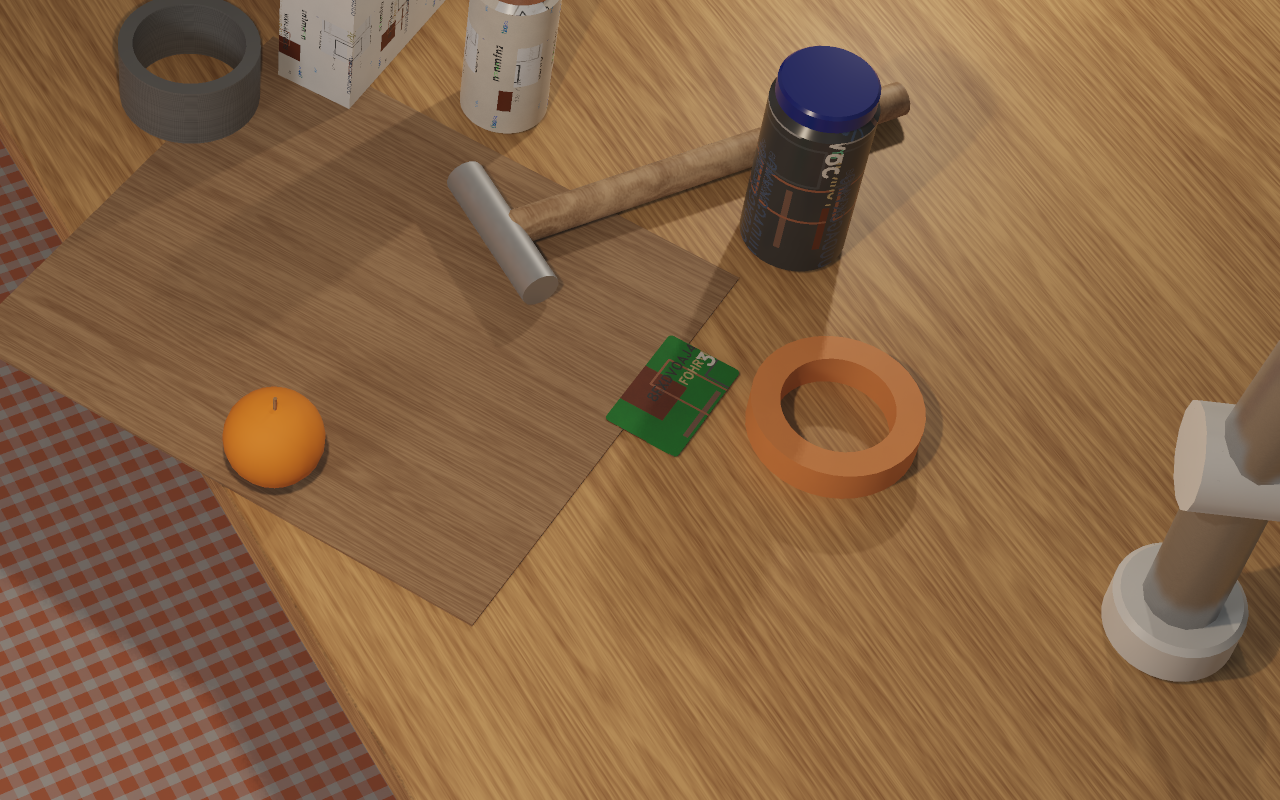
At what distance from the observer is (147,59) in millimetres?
1861

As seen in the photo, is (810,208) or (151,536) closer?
(810,208)

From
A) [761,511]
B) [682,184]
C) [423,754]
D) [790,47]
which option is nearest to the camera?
[423,754]

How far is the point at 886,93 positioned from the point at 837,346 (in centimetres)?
23.7

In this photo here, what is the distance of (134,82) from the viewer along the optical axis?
1800 millimetres

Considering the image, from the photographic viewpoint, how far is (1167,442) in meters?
1.77

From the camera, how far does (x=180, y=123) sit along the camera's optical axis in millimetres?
1812

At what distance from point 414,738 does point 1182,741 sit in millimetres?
465

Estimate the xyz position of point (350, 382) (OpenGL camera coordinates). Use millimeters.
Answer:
(-185, 11, -1720)

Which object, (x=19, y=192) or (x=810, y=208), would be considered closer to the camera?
(x=810, y=208)

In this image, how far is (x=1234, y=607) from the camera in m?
1.66

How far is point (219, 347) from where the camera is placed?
172.4 centimetres

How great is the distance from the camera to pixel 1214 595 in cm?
161.3

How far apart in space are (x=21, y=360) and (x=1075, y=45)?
810mm

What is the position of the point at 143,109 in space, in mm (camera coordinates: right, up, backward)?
(-335, 196, -1813)

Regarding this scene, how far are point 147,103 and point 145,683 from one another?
26.26 inches

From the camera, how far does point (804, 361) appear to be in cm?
174.8
